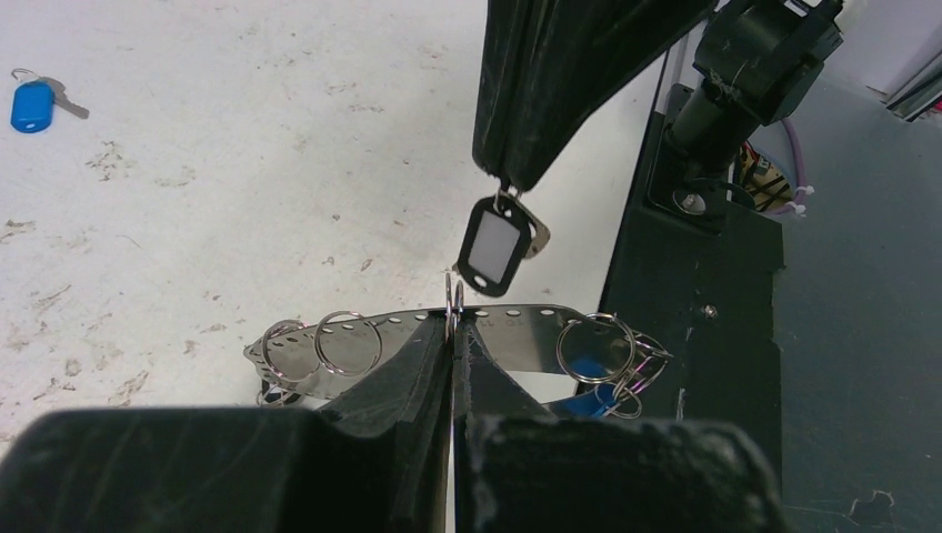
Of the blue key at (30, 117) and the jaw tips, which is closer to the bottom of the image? The jaw tips.
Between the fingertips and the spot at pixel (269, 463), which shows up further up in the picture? The fingertips.
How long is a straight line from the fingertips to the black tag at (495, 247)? 2.9 centimetres.
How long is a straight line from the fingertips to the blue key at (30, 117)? 36.9 centimetres.
